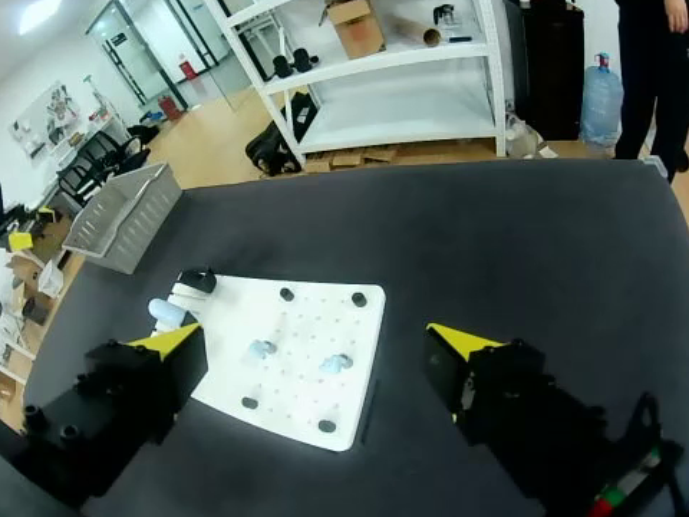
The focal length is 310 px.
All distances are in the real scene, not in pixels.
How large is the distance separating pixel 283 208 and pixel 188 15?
3130 mm

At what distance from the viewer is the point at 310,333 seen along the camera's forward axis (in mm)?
290

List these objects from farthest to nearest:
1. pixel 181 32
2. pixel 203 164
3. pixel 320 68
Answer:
pixel 181 32 → pixel 203 164 → pixel 320 68

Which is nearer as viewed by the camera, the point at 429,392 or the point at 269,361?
the point at 429,392

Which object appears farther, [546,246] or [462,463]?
[546,246]

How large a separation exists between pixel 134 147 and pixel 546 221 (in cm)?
375.6

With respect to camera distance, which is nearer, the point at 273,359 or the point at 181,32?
the point at 273,359

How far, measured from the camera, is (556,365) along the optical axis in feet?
0.65

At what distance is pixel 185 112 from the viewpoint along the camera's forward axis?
3.67 meters

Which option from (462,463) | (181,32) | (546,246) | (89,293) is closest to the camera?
(462,463)

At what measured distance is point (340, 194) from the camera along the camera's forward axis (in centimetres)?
39.8

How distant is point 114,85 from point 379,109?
4.09 meters

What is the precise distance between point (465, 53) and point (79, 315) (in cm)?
149.2

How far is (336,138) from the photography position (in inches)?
62.57

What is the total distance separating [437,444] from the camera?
0.655 feet

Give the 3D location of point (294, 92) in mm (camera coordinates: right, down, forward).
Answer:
(-343, -1175, 1911)

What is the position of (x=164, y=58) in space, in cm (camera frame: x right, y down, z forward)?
(-256.5, -281.1, 306.4)

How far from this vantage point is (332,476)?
0.21 m

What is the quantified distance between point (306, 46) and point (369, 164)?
824mm

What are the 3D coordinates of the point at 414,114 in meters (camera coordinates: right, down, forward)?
(0.389, -0.770, 1.483)

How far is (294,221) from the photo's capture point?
39.4 cm

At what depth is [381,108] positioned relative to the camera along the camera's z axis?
1619mm

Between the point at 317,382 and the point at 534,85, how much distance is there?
1.52m
